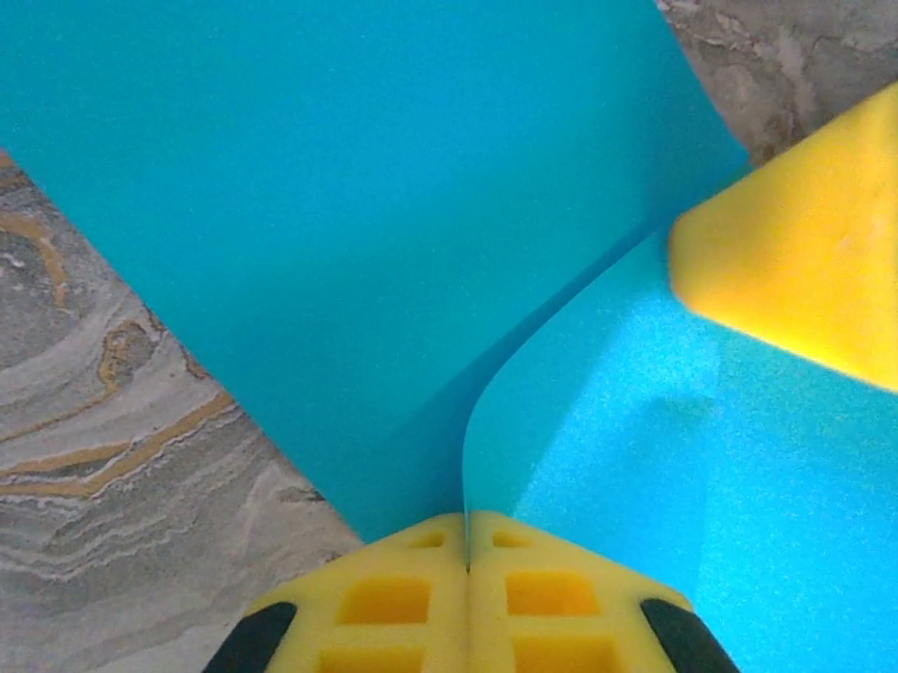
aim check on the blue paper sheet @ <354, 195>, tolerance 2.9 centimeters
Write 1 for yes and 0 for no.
0
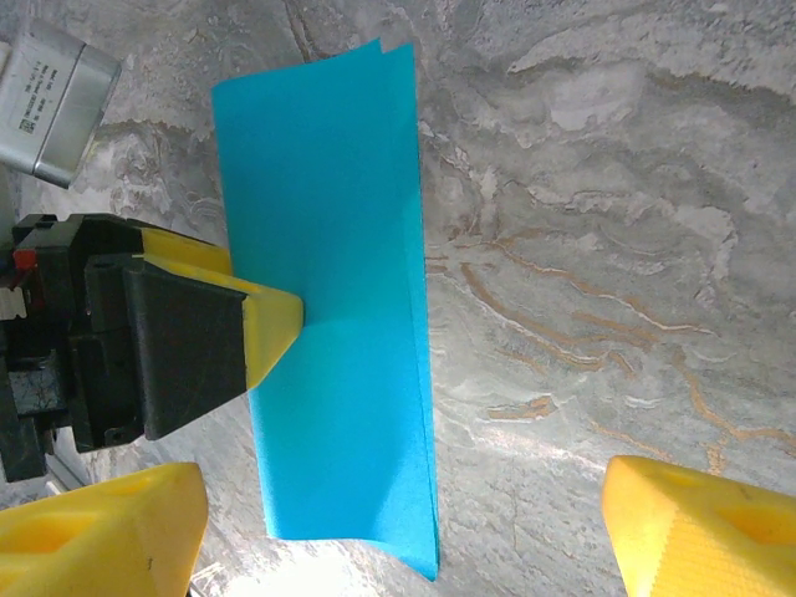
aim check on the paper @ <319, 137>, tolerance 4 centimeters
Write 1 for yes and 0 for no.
0
